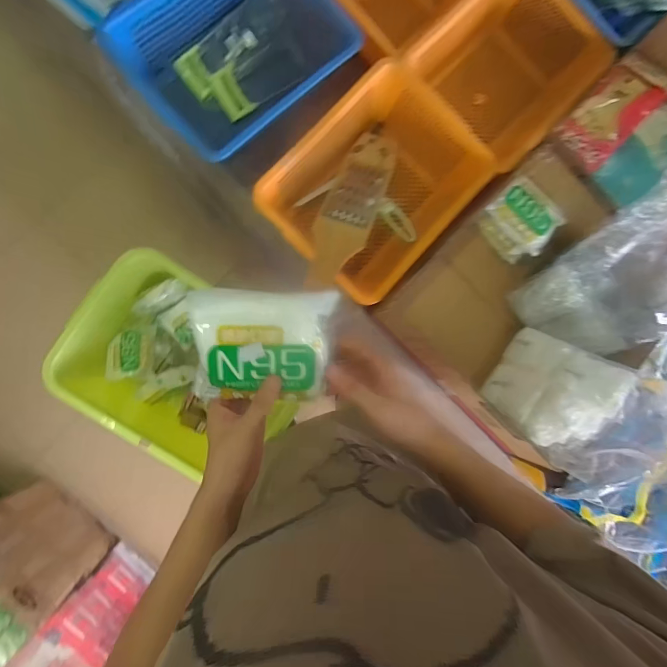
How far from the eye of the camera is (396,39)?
0.816 m

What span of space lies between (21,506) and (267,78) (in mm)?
1364

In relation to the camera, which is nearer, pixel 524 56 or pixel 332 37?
pixel 332 37

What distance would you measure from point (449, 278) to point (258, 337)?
0.560 m

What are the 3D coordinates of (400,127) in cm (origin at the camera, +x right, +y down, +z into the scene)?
(13.1, -40.1, 75.3)

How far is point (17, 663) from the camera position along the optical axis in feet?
3.284

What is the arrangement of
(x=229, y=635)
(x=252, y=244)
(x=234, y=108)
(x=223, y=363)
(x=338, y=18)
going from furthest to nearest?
(x=252, y=244) → (x=234, y=108) → (x=338, y=18) → (x=223, y=363) → (x=229, y=635)

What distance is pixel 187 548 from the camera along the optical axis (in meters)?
0.393

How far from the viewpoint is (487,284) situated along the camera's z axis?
32.16 inches

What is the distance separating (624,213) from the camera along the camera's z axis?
656 mm

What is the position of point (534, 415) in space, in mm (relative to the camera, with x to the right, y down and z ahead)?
(351, 144, 673)

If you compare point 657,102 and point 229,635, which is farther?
point 657,102

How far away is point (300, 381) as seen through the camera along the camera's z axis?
15.85 inches

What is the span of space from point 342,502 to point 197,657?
0.155 meters

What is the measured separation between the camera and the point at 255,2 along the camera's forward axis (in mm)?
727

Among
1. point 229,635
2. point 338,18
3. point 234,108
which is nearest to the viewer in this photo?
point 229,635

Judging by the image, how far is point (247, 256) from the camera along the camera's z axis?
1300 mm

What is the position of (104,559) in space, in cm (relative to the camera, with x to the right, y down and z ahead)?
(-73.2, 72.4, 123.7)

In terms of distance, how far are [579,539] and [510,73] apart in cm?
89.4

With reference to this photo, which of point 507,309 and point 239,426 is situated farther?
point 507,309

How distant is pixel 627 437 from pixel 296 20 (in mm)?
907

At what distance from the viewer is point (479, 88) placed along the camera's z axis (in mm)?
859

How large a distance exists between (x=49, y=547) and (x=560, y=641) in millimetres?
1332
